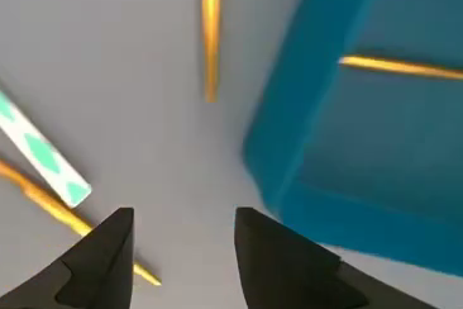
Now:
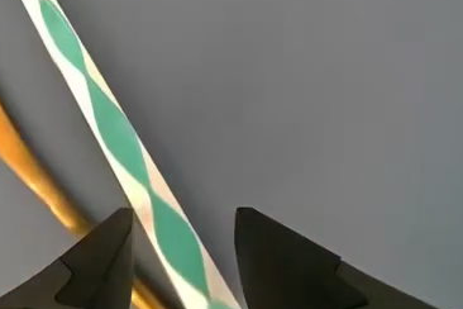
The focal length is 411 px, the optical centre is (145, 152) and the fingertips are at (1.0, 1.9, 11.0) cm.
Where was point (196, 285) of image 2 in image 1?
[53, 170]
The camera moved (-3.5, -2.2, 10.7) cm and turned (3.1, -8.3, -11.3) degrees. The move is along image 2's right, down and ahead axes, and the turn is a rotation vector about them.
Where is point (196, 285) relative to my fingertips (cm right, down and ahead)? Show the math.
Match in image 1: (53, 170)
Lens distortion: small
Without the rotation = (53, 170) rotated by (-3.1, 8.3, 11.3) degrees = (110, 179)
Disparity in y = 179 - 285 = -106 px
Pixels from centre = 179 - 152 = 27 px
Depth = (focal length * move down - pixels from centre * move ahead) / disparity = (411 * (-2.2) - 27 * 10.7) / (-106) = (-904.2 - 288.9) / (-106) = -1193.1 / (-106) = 11.3 cm
Right of the camera = (x - centre x) * depth / focal length = (196 - 145) * 11.3 / 411 = 1.4 cm
Down from the camera = (y - centre y) * depth / focal length = (285 - 152) * 11.3 / 411 = 3.7 cm
Offset = (right, down, depth) - fingertips = (1.4, 3.7, 11.3) - (1.0, 1.9, 11.0) = (0.4, 1.8, 0.3) cm
Between the fingers? maybe
